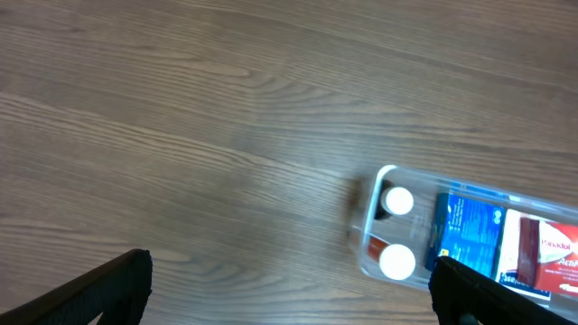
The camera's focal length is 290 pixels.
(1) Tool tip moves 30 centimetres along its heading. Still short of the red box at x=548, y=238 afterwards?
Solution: Nope.
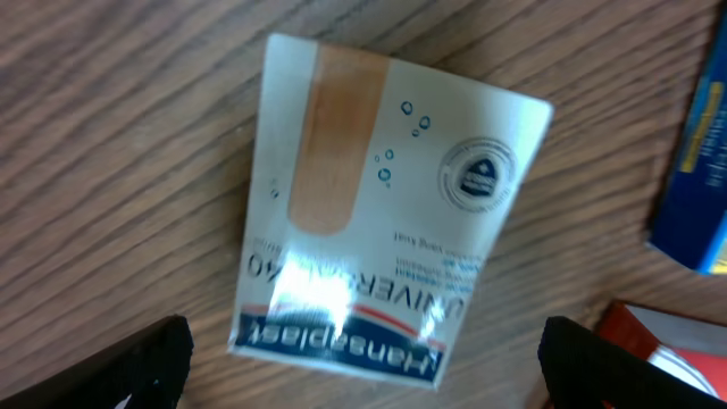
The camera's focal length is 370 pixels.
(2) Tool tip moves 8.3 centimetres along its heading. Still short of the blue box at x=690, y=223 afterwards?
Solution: Nope.
